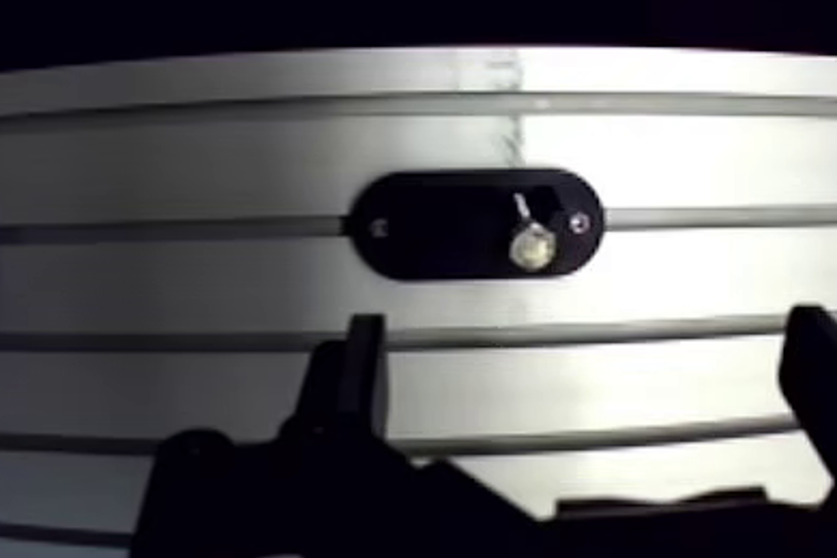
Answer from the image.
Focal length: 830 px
**Question:** I'm wondering whether the black oval plate is less wide than 0.8 inches.
[A] No [B] Yes
**Answer:** [A] No

**Question:** Along whichever side is longest, how long is the black oval plate?
[A] 2.5 inches [B] 4.3 inches
**Answer:** [B] 4.3 inches

**Question:** How far does the black oval plate seen at (x=428, y=228) sit from the slotted aluminium table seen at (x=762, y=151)?
[A] 3.6 inches [B] 6.0 inches
**Answer:** [B] 6.0 inches

